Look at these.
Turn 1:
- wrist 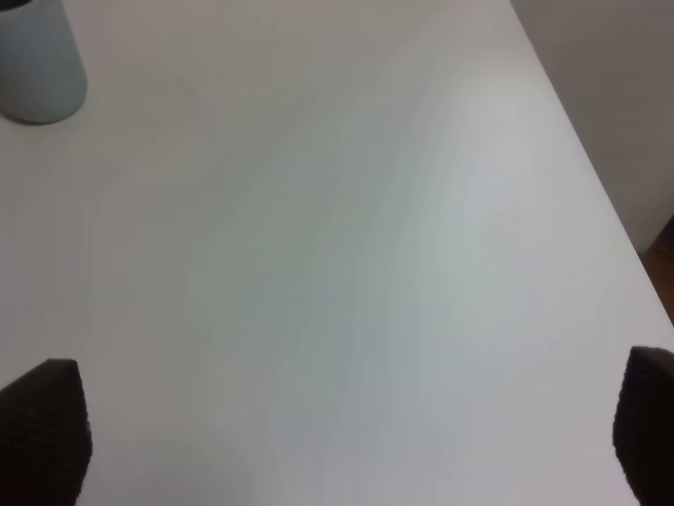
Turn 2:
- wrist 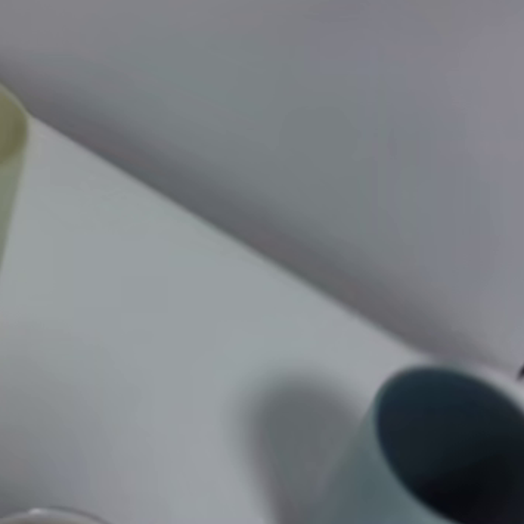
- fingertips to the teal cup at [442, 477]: 10 inches.
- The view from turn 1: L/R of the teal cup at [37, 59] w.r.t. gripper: Left.
